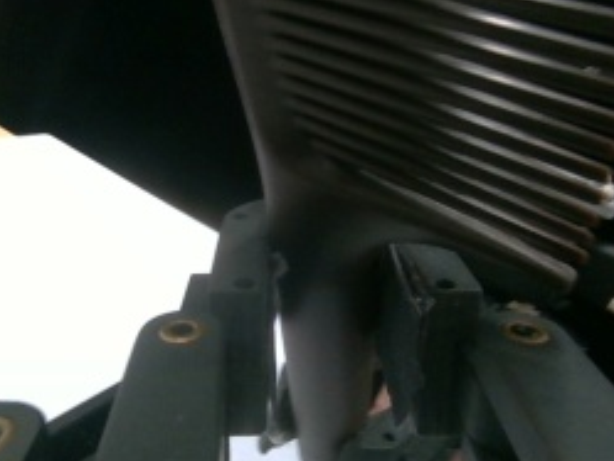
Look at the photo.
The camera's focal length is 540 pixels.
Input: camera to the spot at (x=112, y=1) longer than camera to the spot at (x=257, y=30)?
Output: yep
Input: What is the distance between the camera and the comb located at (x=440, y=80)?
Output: 6.3 cm
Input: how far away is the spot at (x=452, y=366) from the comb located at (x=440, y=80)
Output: 3.7 cm
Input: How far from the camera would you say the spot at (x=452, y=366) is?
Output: 7.3 cm
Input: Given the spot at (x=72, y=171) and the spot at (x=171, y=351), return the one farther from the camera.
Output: the spot at (x=72, y=171)
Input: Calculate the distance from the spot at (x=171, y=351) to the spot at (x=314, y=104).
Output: 3.7 cm
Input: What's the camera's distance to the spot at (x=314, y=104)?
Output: 7.1 cm
